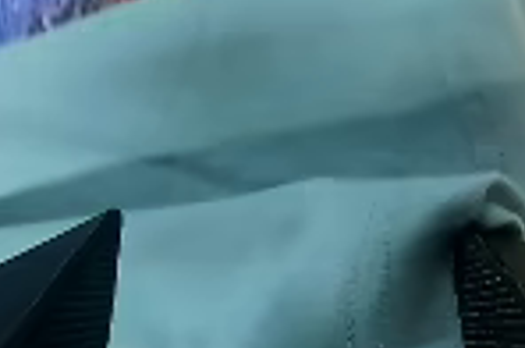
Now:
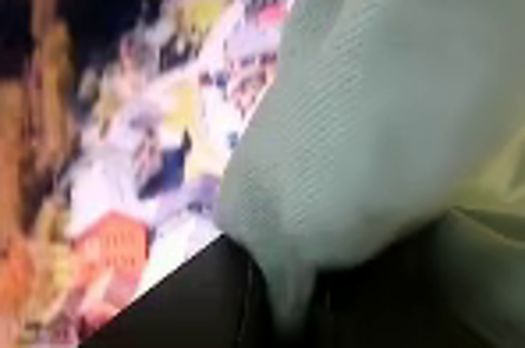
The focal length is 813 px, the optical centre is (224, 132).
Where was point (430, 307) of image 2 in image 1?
on the gripper
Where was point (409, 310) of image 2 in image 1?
on the gripper
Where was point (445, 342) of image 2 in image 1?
on the gripper
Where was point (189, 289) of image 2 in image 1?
on the gripper
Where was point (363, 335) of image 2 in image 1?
on the gripper
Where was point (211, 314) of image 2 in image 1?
on the gripper
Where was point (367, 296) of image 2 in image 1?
on the gripper
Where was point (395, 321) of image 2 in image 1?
on the gripper
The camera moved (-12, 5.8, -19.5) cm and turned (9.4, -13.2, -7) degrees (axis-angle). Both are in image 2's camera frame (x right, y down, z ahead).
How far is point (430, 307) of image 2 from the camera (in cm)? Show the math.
Same point in image 1: it moves with the camera, so can't triangulate
Depth ~ 11.7 cm
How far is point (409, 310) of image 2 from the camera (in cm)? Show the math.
Same point in image 1: it moves with the camera, so can't triangulate
Depth ~ 11.6 cm
